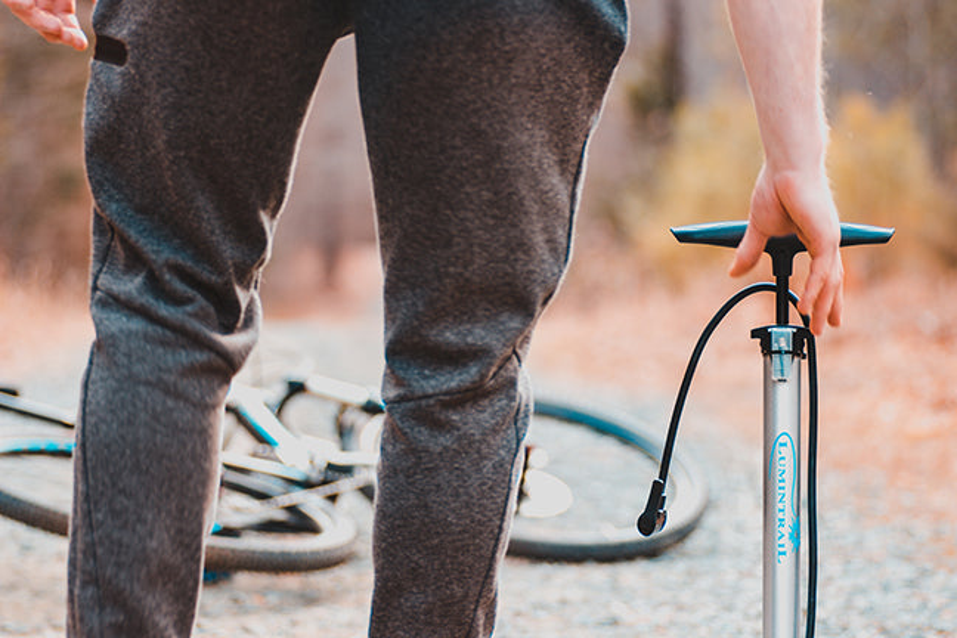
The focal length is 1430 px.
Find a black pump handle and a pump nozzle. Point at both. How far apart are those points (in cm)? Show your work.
Black pump handle: pixel (774, 245), depth ≈ 134.0 cm
Pump nozzle: pixel (653, 510), depth ≈ 138.2 cm
Difference across the image ≈ 27.6 cm
Depth difference = 138.2 − 134.0 = 4.2 cm
Straight-line distance = √(difference across the image² + depth difference²) = √(27.6² + 4.2²) = 27.9 cm
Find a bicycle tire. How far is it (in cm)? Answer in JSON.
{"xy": [591, 485], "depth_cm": 315.8}
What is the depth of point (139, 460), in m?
1.169
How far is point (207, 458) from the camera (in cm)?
120.6
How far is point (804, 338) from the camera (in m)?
1.377
